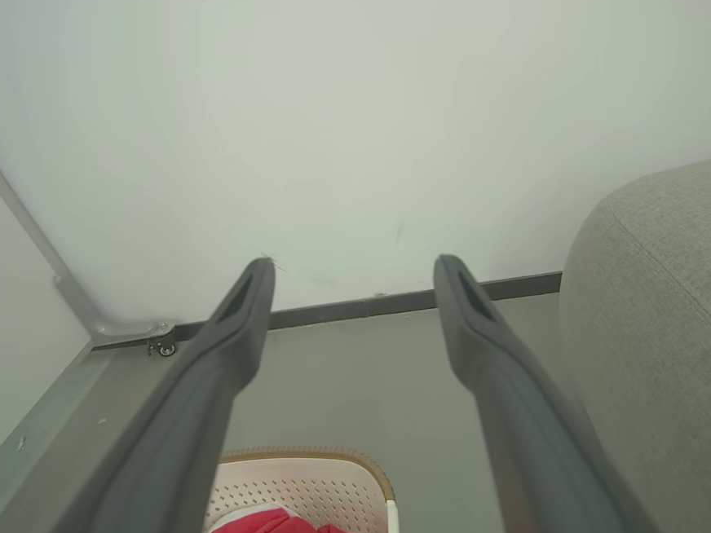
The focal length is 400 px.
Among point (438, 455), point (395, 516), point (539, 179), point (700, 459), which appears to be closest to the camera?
point (700, 459)

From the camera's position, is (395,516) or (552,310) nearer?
(395,516)

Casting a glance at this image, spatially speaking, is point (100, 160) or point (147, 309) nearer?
point (100, 160)

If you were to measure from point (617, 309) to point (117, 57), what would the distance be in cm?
79.0

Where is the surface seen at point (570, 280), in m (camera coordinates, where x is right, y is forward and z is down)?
(0.244, 0.469, 0.016)

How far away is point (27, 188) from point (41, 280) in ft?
0.64

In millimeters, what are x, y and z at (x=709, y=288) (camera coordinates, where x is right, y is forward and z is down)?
(250, 290, 16)

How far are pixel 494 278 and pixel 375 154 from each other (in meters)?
0.34

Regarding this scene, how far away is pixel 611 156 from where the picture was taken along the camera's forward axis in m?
0.66

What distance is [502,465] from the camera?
0.07m

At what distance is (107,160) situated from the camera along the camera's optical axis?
756 mm

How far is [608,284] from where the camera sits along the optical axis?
1.261 feet

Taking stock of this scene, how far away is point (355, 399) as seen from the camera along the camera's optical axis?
717 millimetres

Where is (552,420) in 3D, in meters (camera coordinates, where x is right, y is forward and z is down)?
(0.033, 0.068, 0.026)

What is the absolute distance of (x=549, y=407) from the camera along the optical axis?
0.230 ft

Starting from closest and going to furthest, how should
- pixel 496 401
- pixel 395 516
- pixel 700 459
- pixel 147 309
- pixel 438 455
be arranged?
pixel 496 401, pixel 700 459, pixel 395 516, pixel 438 455, pixel 147 309

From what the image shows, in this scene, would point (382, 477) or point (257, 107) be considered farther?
point (257, 107)

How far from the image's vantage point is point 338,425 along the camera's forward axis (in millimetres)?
679

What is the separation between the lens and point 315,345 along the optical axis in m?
0.86

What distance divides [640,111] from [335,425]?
683 millimetres

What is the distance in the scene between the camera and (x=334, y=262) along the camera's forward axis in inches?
32.51

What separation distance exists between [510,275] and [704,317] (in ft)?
1.72

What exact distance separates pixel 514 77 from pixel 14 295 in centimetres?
99.7
